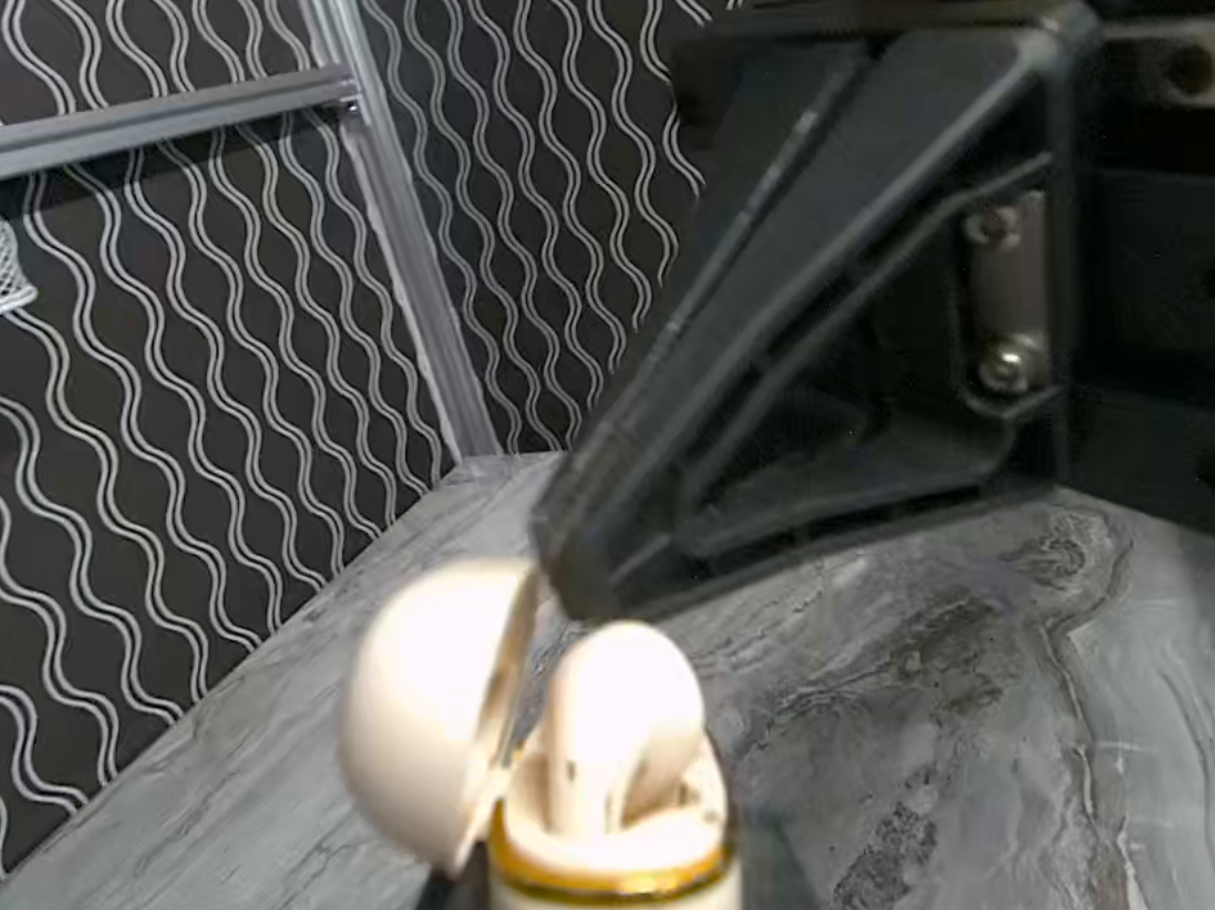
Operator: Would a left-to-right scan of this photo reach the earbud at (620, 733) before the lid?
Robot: no
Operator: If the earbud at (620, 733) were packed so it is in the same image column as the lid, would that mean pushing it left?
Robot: yes
